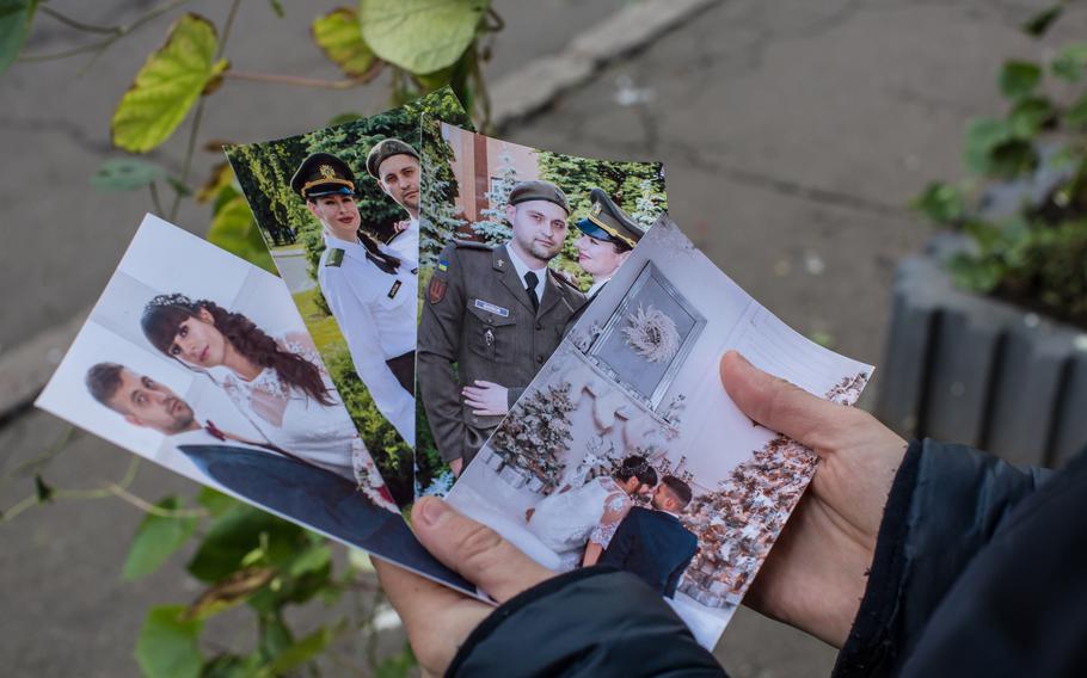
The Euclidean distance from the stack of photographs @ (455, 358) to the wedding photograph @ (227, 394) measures 7.5 cm.
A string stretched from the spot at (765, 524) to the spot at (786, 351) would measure 6.3 cm.
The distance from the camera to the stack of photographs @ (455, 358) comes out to 50.8 cm.
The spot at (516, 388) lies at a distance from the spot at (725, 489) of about 8.3 cm.
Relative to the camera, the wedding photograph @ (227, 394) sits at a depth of 49.3 cm.
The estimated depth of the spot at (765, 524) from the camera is 53.5 cm.
